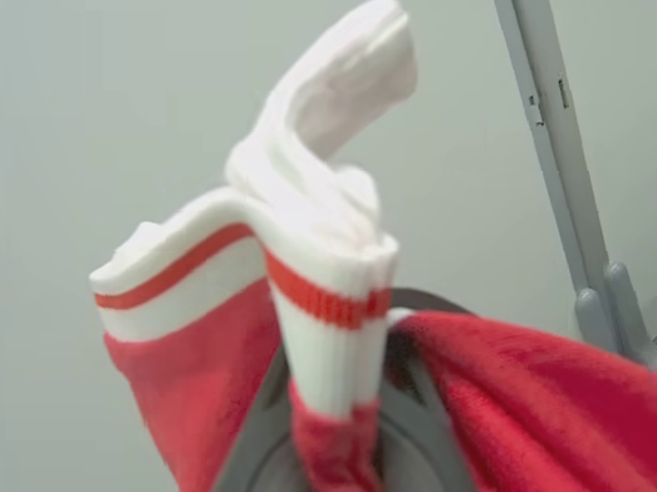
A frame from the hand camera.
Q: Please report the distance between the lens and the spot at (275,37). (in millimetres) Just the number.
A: 523
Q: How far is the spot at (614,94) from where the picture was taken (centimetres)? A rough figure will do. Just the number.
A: 78
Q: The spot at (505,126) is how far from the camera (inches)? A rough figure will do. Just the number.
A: 27
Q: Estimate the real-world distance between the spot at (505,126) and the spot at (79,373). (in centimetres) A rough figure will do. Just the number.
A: 51
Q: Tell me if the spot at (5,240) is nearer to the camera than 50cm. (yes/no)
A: yes
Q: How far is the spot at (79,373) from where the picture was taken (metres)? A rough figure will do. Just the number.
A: 0.46
